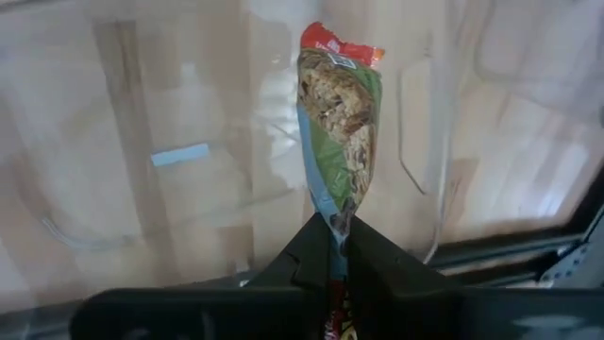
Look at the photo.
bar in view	yes
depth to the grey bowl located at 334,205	no grey bowl in view
